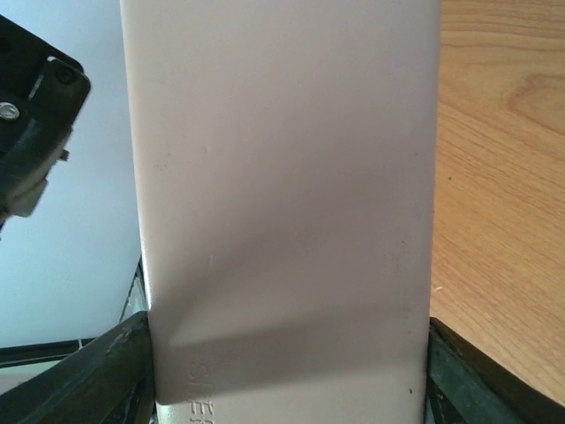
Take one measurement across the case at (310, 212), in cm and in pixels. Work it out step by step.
True span ≈ 6.7 cm
Edge pixels: (139, 212), (433, 212)
Span in the image = 433 − 139 = 294 px
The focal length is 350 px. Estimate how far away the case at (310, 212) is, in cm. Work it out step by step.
Distance from the camera = focal length × true span ÷ span in the image = 350 × 6.7 ÷ 294 = 8.0 cm
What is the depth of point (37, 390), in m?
0.056
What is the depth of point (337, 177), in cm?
7.6
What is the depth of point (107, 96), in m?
0.551
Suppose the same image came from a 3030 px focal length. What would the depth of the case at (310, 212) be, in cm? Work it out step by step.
Distance from the camera = focal length × true span ÷ span in the image = 3030 × 6.7 ÷ 294 = 69.1 cm
